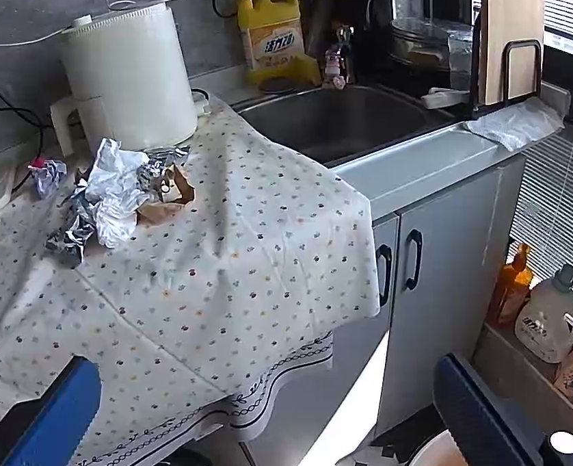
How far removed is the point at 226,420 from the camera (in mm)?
583

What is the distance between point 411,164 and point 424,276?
0.224 meters

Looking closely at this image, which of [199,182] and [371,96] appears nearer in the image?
[199,182]

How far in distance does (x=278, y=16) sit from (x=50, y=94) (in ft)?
1.738

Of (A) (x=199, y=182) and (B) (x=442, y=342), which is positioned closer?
(A) (x=199, y=182)

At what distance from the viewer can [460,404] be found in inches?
3.67

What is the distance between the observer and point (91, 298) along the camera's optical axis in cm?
43.4

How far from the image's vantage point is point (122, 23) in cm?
55.8

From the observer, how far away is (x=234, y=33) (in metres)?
0.892

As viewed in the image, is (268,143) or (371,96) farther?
(371,96)

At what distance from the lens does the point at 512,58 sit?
0.598 meters

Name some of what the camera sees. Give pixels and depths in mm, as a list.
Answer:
- detergent bottle [549,315]: 819 mm
- sink [334,123]: 919 mm
- cabinet doors [436,260]: 702 mm

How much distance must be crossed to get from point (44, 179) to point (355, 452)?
1.086m

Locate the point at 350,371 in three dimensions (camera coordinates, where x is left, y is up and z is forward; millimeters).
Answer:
(-123, -262, 765)

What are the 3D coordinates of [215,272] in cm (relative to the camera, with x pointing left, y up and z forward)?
(7.8, -4.4, 46.0)

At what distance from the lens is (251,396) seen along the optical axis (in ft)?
1.813

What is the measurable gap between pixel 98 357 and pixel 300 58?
75.6cm

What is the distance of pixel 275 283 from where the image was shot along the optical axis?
49.6cm
